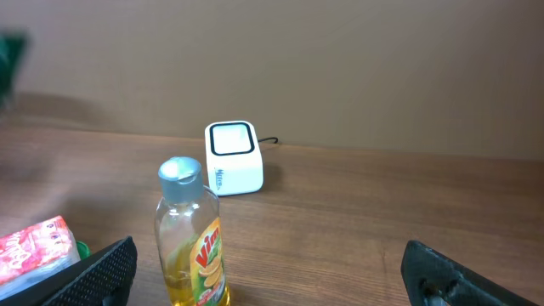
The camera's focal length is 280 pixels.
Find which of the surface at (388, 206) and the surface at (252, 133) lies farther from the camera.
the surface at (252, 133)
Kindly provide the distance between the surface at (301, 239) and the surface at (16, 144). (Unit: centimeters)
72.4 centimetres
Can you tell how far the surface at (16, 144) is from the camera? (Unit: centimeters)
65.4 centimetres
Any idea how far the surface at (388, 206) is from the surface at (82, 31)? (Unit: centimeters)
72.9 centimetres
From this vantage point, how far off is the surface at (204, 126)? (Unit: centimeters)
66.6 centimetres
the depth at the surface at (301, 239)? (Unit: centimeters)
36.2 centimetres
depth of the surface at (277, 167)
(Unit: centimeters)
54.4 centimetres
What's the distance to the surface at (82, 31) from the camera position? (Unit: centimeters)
61.5 centimetres
